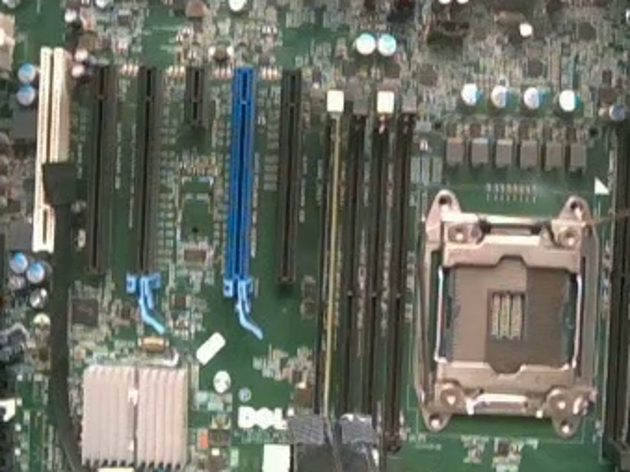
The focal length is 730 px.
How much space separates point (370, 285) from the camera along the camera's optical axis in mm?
317

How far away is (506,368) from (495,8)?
15.5cm

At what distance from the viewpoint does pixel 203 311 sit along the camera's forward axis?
32.0cm

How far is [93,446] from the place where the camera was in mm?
314

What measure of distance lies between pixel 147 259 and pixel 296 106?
0.299 ft

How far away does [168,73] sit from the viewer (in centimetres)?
31.4

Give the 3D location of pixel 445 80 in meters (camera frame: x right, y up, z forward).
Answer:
(0.056, 0.067, 0.315)

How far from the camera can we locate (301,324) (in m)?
0.32

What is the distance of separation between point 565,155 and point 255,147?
132 mm

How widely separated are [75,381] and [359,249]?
137 mm

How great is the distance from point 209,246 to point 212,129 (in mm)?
51

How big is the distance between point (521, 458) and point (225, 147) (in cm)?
18.5

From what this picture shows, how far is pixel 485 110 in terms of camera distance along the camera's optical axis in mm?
315

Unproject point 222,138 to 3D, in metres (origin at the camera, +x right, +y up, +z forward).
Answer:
(-0.041, 0.042, 0.316)

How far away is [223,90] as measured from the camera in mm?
315

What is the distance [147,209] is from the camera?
313 mm

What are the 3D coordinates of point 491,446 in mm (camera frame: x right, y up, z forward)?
(76, -91, 324)

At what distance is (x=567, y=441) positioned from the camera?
12.75 inches
